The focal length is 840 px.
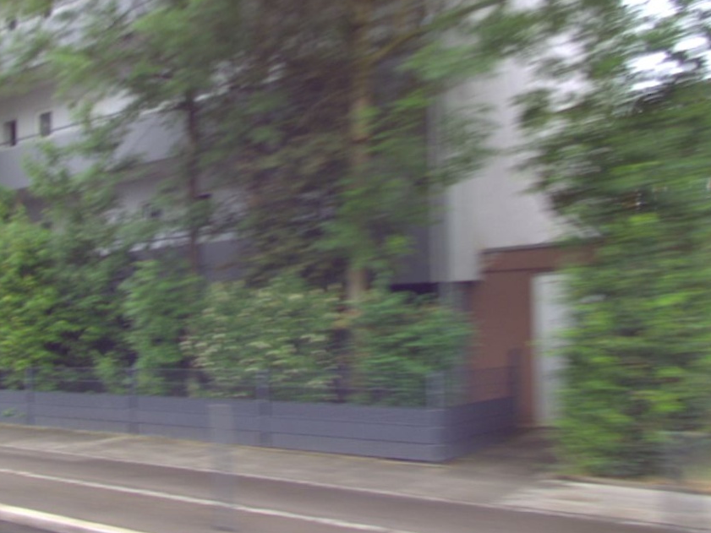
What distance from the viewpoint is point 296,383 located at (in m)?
11.4

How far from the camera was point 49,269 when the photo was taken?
46.0 feet

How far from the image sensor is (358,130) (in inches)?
425

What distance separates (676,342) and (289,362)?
461 centimetres

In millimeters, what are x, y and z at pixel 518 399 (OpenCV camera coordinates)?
(2260, 1860, 12657)

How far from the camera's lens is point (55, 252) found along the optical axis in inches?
559

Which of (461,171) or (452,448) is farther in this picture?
(461,171)

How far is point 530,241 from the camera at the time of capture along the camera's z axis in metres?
15.2

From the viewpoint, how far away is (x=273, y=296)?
38.2 ft

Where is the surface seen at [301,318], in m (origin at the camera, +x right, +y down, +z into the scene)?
(-0.74, 0.68, 11.39)

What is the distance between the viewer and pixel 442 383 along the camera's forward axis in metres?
10.6

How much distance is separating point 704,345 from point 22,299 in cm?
1070

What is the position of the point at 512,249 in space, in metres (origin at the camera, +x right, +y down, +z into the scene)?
(2.21, -0.22, 12.98)

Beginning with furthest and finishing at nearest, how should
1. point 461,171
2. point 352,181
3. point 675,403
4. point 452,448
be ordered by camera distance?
1. point 461,171
2. point 352,181
3. point 452,448
4. point 675,403

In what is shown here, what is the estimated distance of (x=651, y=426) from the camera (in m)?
9.03

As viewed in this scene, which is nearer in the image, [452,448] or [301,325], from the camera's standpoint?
[452,448]

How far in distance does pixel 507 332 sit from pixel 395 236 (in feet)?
7.56

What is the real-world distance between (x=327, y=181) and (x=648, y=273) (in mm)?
4061

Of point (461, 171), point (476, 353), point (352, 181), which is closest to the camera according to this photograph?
point (476, 353)

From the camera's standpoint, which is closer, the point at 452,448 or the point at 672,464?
the point at 672,464

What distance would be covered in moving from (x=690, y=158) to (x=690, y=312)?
143cm

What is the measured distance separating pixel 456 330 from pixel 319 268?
7.33 feet

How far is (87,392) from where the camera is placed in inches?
609
